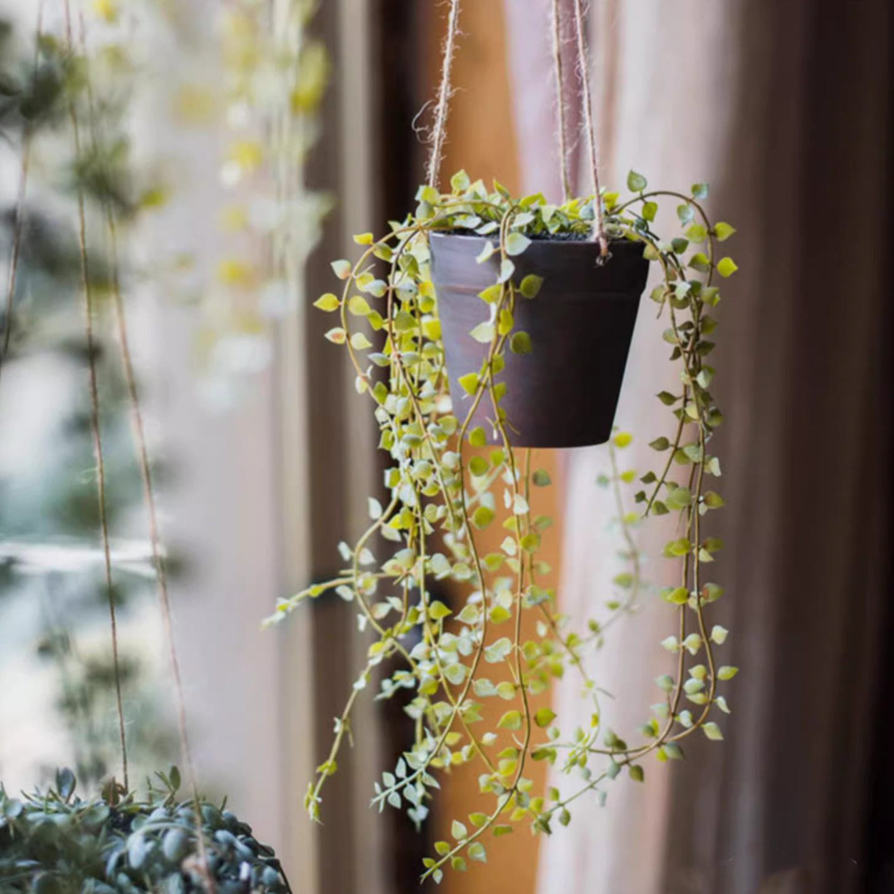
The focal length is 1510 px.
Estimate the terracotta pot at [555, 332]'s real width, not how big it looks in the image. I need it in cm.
11.4
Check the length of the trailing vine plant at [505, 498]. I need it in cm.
35.6
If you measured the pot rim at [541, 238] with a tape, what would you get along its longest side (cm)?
10.6
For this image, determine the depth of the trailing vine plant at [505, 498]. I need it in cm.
75.9
